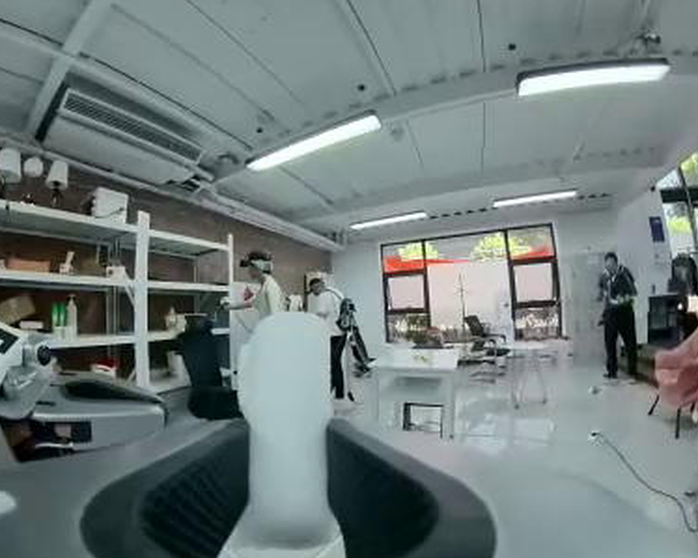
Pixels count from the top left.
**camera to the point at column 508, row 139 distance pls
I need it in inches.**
The point at column 508, row 139 sits about 111.2 inches away.

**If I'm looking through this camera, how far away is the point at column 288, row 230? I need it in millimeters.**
4351 millimeters from the camera.

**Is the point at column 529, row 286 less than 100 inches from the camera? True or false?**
false

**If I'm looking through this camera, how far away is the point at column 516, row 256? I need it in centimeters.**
Approximately 520.5 centimeters.

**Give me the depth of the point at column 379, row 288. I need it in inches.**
Maybe 230.1 inches.

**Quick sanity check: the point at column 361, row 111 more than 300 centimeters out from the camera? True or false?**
false

